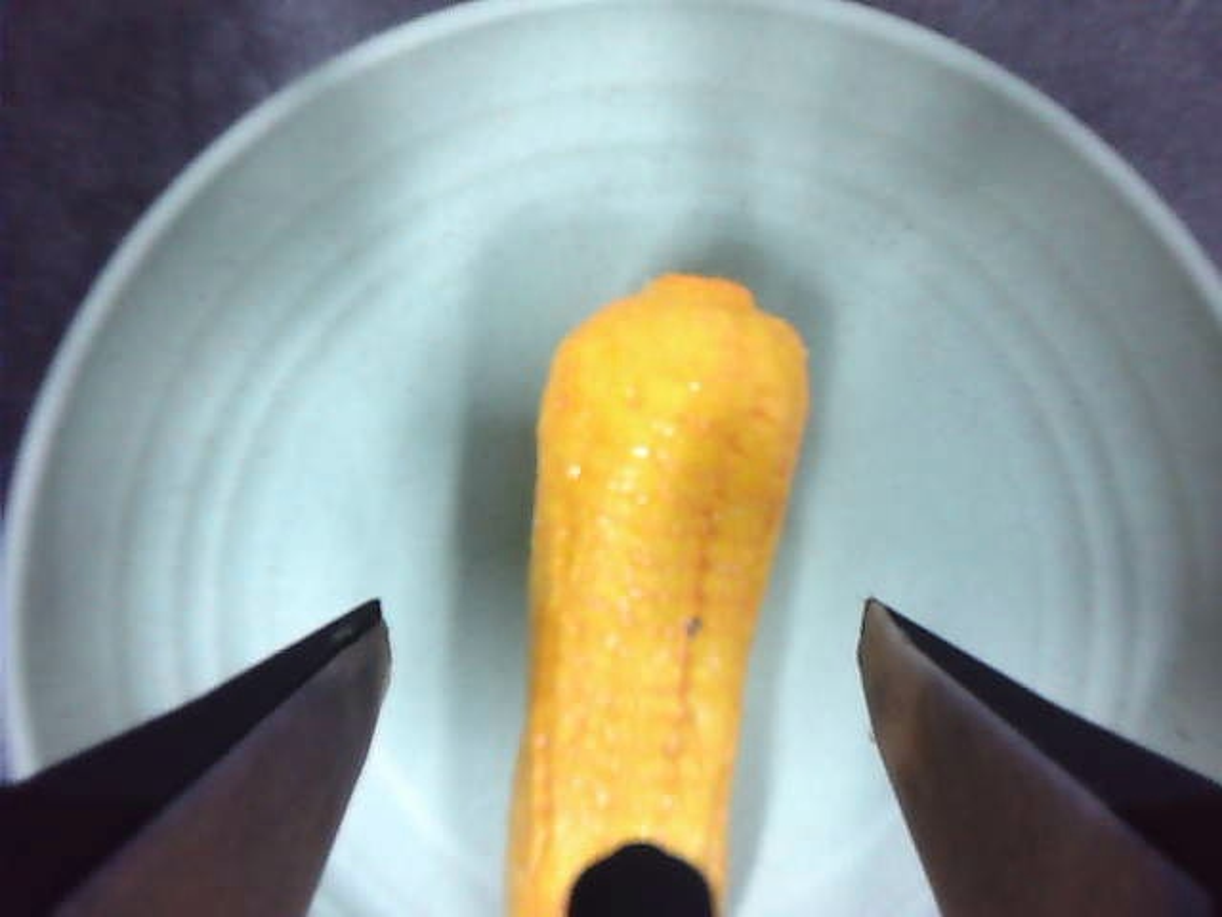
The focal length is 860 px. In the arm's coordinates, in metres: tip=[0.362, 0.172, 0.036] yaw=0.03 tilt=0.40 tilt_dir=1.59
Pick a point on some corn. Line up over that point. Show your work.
Corn: at (659, 575)
Spot straight below the gripper: (625, 622)
Error right in the picture ~ 0.004 m
Error up in the picture ~ 0.009 m
Picture right, in the arm's axes = (cos(yaw), sin(yaw)) = (cos(0.03), sin(0.03)) = (1.000, 0.030)
Picture up, in the arm's axes = (-sin(yaw), cos(yaw)) = (-0.030, 1.000)
Move = error right * picture right + error up * picture up = 0.004 * (1.000, 0.030) + 0.009 * (-0.030, 1.000) = (0.004, 0.009) m
Goal = tip + move = (0.362, 0.172) + (0.004, 0.009) = (0.366, 0.181) m
Distance to move = sqrt(0.004**2 + 0.009**2) = 0.010 m
Lined up already (within 0.02 m)? 0.010 < 0.02, so yes
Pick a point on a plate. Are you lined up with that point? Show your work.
Plate: at (231, 383)
Spot straight below the gripper: (625, 622)
Error right in the picture ~ -0.066 m
Error up in the picture ~ 0.037 m
Picture right, in the arm's axes = (cos(yaw), sin(yaw)) = (cos(0.03), sin(0.03)) = (1.000, 0.030)
Picture up, in the arm's axes = (-sin(yaw), cos(yaw)) = (-0.030, 1.000)
Move = error right * picture right + error up * picture up = -0.066 * (1.000, 0.030) + 0.037 * (-0.030, 1.000) = (-0.067, 0.035) m
Goal = tip + move = (0.362, 0.172) + (-0.067, 0.035) = (0.295, 0.207) m
Distance to move = sqrt((-0.067)**2 + 0.035**2) = 0.076 m
Lined up (within 0.02 m)? 0.076 >= 0.02, so no
